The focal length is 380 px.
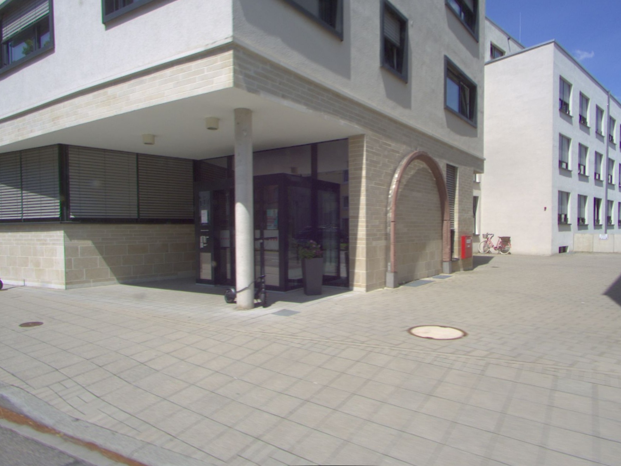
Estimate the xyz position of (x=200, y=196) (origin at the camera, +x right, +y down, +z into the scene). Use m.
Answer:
(-2.74, -0.87, 9.72)

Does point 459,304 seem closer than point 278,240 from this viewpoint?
Yes

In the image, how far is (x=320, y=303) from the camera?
6973mm

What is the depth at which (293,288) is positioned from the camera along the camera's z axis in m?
8.40

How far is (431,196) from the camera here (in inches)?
426

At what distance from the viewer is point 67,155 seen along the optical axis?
950cm

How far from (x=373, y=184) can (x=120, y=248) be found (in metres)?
6.75

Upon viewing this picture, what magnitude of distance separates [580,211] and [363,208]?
2186 centimetres

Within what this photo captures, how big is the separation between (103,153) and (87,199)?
1195 millimetres

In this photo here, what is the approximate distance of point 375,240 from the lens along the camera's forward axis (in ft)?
27.9

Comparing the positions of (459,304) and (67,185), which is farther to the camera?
(67,185)

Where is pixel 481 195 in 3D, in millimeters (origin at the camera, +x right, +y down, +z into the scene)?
(10272, -2144, 22414)

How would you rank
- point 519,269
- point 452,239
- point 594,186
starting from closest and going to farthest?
point 452,239 < point 519,269 < point 594,186

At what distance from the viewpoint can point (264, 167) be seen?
12.8 metres

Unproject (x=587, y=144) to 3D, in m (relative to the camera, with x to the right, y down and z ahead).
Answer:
(17.65, -5.41, 23.45)

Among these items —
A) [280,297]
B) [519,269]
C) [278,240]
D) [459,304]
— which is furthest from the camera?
[519,269]

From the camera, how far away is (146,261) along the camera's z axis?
34.9 feet

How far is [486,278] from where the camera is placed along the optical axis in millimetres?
10723

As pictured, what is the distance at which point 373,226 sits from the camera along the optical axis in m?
8.43

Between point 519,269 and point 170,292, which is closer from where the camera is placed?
point 170,292

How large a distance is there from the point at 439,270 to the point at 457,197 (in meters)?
2.78

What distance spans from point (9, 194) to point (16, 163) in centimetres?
87

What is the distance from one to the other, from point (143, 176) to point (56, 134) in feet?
7.55
